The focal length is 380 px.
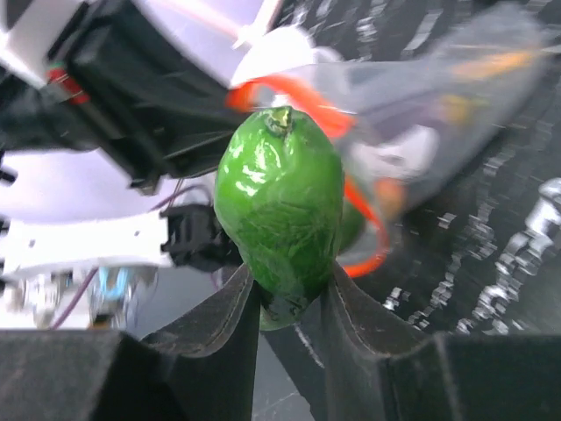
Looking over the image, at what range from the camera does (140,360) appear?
39 millimetres

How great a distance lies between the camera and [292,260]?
9.9 cm

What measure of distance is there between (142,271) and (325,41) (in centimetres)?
64.4

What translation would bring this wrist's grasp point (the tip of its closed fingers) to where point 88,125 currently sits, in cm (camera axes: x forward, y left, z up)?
(5.8, 10.7, 6.6)

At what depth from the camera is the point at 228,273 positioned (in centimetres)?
61.9

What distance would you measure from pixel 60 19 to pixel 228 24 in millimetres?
499

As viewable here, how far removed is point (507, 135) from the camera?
0.339m

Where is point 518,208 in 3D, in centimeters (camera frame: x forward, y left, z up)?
(32.2, -20.9, 0.2)

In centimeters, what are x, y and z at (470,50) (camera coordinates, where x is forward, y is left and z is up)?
(37.6, -19.3, 16.2)

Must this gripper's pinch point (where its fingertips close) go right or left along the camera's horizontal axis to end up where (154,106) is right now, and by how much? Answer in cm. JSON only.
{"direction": "left", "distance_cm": 7.1}

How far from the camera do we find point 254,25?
0.644 m

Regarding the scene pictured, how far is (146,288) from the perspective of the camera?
86.5 cm

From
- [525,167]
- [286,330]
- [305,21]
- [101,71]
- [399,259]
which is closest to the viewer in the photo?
[101,71]

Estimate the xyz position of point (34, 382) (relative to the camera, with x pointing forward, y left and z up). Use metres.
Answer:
(0.031, 0.020, -0.014)

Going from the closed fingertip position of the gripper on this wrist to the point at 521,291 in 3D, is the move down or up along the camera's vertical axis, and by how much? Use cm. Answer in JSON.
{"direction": "down", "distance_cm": 4.8}

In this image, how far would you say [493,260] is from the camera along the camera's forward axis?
0.331 meters

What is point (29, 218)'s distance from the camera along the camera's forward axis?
69.5 cm

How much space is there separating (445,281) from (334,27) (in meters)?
0.387

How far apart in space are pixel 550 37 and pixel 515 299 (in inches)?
9.16

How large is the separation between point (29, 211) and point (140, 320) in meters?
0.330

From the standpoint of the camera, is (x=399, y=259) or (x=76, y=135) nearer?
(x=76, y=135)

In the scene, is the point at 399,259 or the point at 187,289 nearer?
the point at 399,259

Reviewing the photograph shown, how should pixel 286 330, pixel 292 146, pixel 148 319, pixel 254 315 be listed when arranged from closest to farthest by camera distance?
pixel 292 146 < pixel 254 315 < pixel 286 330 < pixel 148 319

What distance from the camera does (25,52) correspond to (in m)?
0.180

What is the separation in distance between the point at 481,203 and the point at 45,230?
0.491 m

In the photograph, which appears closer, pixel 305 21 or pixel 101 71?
pixel 101 71

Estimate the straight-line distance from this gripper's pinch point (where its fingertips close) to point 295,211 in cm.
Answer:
6.5
